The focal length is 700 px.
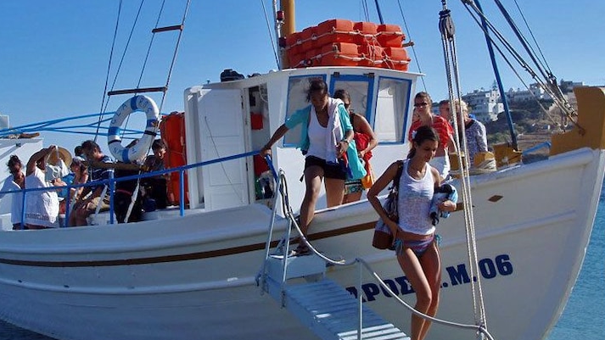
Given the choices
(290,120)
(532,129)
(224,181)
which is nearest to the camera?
(290,120)

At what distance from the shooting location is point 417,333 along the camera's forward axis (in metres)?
4.83

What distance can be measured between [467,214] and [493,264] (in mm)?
1190

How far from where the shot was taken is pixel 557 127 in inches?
240

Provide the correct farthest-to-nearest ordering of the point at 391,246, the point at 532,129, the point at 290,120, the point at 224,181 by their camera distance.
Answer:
the point at 532,129, the point at 224,181, the point at 290,120, the point at 391,246

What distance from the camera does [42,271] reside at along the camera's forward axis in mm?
8656

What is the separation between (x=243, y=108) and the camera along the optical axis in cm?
813

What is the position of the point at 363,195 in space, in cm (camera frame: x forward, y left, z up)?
(734, -64, -27)

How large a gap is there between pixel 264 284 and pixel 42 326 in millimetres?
5083

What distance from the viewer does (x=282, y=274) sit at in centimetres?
585

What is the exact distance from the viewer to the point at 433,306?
16.9 feet

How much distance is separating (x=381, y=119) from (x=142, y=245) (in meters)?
3.22

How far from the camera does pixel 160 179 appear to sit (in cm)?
895

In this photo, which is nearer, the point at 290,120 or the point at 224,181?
the point at 290,120

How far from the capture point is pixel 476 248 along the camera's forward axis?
6.01 metres

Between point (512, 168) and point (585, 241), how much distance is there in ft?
2.91

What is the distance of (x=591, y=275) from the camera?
1558 cm

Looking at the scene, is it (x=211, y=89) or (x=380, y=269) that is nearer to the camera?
(x=380, y=269)

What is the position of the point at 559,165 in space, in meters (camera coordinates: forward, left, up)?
(5.67, -2.09, 0.03)

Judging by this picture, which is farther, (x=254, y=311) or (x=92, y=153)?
(x=92, y=153)

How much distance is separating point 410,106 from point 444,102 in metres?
1.44

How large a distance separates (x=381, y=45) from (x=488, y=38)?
2.27m

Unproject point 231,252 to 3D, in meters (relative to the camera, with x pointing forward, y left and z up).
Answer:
(6.57, 0.67, -0.77)
